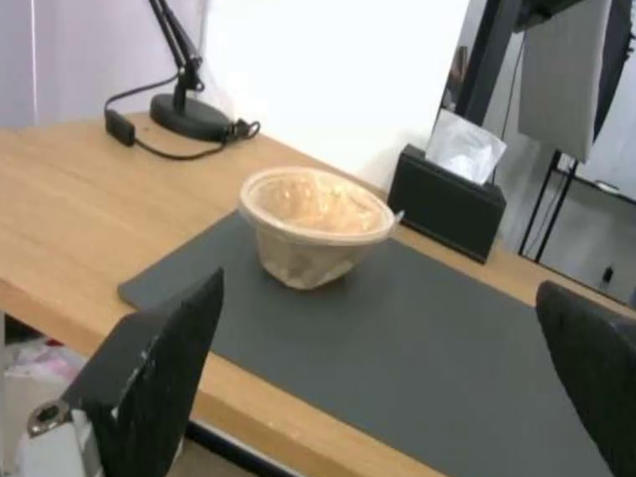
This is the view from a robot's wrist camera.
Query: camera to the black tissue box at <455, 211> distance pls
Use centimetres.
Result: about 72.0 centimetres
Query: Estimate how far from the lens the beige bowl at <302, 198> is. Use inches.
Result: about 20.3 inches
